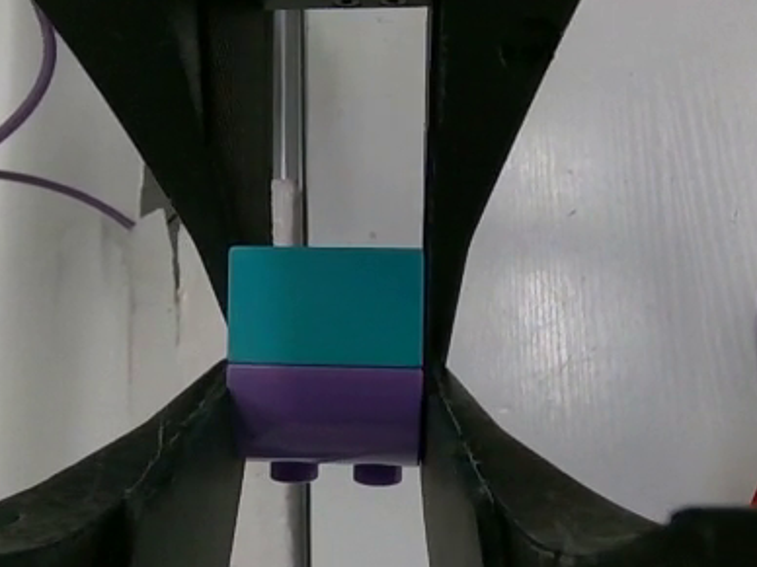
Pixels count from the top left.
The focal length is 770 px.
the purple brick seen at [297, 414] camera depth (centimetres): 12.3
the teal brick seen at [340, 306] camera depth (centimetres): 12.1
the teal brick seen at [340, 306] grasp width (centimetres): 1.8
approx. length of the teal brick seen at [340, 306] (centimetres): 3.1
